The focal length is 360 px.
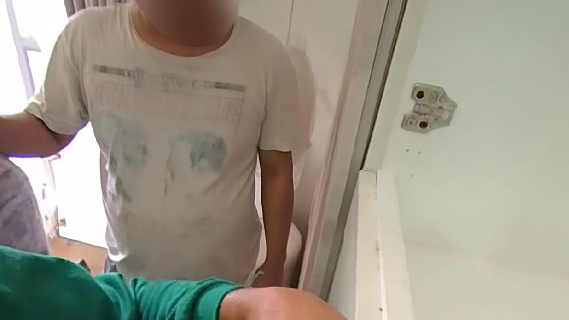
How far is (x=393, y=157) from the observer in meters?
0.441

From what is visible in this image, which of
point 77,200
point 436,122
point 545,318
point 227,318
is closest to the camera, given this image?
point 227,318

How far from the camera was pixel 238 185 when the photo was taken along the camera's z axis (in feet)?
2.518

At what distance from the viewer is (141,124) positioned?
681 millimetres

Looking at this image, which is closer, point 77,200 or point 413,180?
point 413,180

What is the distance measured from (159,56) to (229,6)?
264 millimetres

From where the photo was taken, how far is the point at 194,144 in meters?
0.695

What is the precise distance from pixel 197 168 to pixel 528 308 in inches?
22.18

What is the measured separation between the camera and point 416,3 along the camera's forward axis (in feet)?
1.235

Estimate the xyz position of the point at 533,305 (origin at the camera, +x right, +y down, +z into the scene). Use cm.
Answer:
(31.0, 18.2, 45.2)

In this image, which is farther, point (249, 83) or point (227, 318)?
point (249, 83)

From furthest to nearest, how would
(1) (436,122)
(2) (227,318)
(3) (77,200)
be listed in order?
1. (3) (77,200)
2. (1) (436,122)
3. (2) (227,318)

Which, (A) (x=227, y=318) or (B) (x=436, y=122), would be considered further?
(B) (x=436, y=122)

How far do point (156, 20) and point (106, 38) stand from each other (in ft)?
0.754

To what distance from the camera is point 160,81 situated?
0.657m

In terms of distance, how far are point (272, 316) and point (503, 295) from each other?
39.8 cm

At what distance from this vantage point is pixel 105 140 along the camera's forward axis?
28.53 inches

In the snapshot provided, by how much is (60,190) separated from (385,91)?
2075mm

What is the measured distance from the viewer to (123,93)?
2.181ft

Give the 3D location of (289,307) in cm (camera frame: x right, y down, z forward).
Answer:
(0.3, 8.2, 20.2)

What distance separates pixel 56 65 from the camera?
2.271 feet

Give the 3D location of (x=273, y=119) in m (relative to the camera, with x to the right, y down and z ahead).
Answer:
(-0.023, -0.086, 0.768)

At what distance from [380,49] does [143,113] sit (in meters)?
0.456
